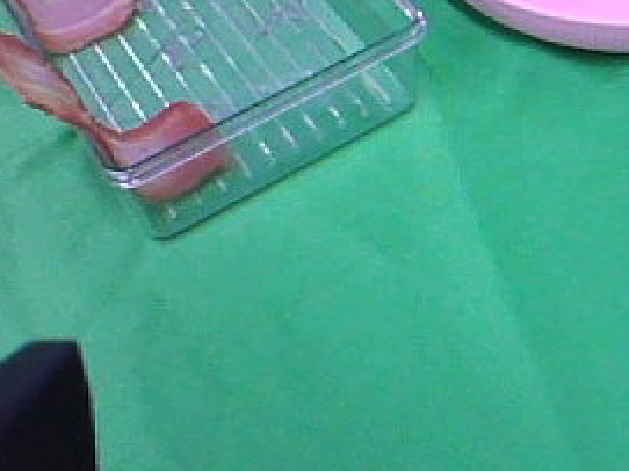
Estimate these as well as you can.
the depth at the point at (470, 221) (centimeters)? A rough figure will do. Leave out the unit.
44
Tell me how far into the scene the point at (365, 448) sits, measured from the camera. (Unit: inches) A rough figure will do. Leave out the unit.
15
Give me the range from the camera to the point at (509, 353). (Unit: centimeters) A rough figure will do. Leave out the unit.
40
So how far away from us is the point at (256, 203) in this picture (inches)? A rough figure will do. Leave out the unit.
18
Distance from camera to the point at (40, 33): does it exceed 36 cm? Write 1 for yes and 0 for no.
1
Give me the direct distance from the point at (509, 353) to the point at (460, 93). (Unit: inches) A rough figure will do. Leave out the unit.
5
